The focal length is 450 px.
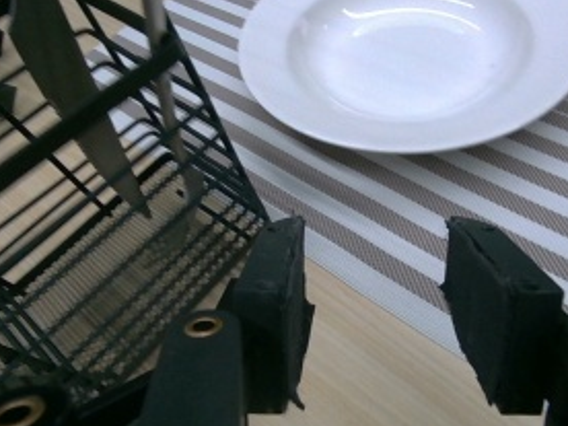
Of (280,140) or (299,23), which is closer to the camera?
(280,140)

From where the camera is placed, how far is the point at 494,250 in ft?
0.261

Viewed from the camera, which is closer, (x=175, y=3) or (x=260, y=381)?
(x=260, y=381)

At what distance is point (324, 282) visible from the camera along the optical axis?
222 millimetres

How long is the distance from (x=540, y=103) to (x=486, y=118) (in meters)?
0.027

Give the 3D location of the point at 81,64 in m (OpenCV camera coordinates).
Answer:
(-0.077, -0.057, 0.183)

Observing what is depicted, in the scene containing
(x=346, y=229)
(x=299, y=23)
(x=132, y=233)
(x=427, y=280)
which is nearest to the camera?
(x=427, y=280)

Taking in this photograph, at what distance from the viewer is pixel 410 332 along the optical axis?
199mm

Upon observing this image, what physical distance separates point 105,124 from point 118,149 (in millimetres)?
12

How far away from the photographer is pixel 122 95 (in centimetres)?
12.5

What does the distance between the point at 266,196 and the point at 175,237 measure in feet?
0.178

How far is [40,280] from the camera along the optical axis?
25.6cm

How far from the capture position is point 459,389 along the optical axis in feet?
0.592

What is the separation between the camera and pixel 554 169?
229mm

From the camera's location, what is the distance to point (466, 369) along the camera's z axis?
184 mm

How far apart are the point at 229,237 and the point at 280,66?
114 mm

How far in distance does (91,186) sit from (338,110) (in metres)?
0.160

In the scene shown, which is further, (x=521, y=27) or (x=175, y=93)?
(x=175, y=93)

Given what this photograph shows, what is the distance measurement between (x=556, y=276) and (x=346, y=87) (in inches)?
6.58

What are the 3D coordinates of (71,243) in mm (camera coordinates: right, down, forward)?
(-115, 17, 258)

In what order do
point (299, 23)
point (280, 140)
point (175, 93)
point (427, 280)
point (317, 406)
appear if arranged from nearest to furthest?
point (317, 406), point (427, 280), point (280, 140), point (299, 23), point (175, 93)

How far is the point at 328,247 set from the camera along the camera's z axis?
0.761 ft

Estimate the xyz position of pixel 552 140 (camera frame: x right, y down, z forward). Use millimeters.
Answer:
(153, -41, 239)
